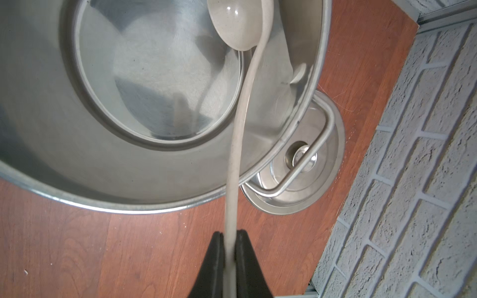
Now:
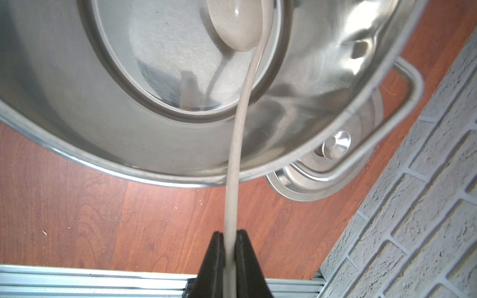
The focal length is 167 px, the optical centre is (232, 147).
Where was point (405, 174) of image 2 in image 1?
[374, 180]
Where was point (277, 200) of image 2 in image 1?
[259, 216]
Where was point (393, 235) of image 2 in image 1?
[371, 239]
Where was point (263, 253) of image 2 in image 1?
hidden
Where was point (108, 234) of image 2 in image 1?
[92, 267]
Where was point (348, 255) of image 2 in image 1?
[335, 264]
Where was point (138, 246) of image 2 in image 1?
[123, 276]
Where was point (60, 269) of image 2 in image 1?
out of view
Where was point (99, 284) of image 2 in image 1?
out of view
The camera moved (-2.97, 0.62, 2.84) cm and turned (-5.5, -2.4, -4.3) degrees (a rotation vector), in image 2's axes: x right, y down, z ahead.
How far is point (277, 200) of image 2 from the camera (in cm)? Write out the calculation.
Same point in image 1: (259, 216)
Lens distortion: small, but non-square pixels can throw off triangulation
Depth by eye ≈ 35.8 cm
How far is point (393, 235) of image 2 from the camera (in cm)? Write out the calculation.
Same point in image 1: (371, 239)
Lens distortion: small, but non-square pixels can throw off triangulation
Depth by eye ≈ 38.7 cm
